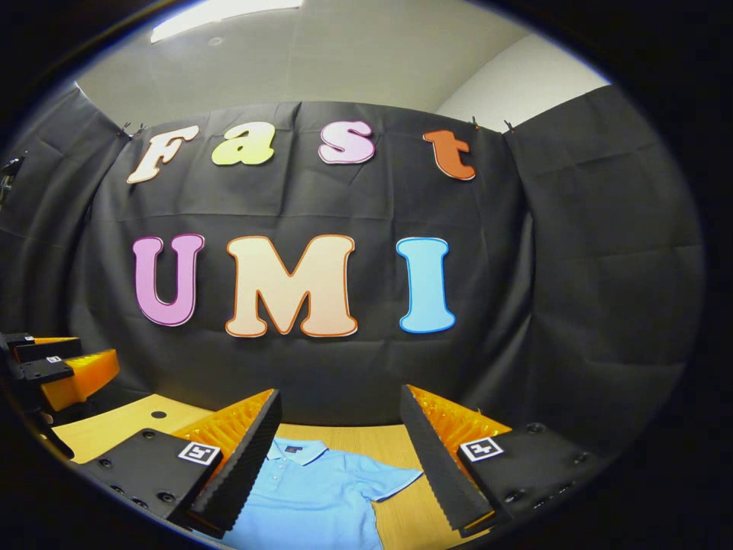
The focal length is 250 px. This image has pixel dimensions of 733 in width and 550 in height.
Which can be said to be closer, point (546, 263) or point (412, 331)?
point (412, 331)

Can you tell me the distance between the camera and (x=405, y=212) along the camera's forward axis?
74.7 cm

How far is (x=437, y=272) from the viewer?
0.717 m

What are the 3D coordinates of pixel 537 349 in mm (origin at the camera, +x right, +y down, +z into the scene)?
(662, 308, 719)

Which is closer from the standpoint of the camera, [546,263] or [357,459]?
[357,459]

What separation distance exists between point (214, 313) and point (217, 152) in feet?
2.006

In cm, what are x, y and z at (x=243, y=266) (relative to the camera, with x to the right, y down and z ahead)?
(-33.3, -2.9, 60.1)

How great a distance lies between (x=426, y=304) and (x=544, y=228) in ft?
2.141

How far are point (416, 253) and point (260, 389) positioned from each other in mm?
639

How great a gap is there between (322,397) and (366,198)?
687 mm

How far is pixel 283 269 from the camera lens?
627 mm

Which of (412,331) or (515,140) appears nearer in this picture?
(412,331)

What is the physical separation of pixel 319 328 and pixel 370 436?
15.14 inches

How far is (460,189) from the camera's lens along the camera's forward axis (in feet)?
2.681

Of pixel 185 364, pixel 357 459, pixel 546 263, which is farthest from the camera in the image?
pixel 546 263

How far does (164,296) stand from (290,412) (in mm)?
527

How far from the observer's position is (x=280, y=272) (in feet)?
2.044

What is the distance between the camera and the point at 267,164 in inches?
26.40

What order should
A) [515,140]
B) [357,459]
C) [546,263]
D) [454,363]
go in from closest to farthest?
1. [357,459]
2. [454,363]
3. [546,263]
4. [515,140]

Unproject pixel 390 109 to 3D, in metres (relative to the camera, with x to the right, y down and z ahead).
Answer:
(0.136, -0.865, 0.880)

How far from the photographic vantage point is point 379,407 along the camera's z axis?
616 millimetres

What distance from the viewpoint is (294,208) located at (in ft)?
2.223

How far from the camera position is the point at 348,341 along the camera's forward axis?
62.9 centimetres
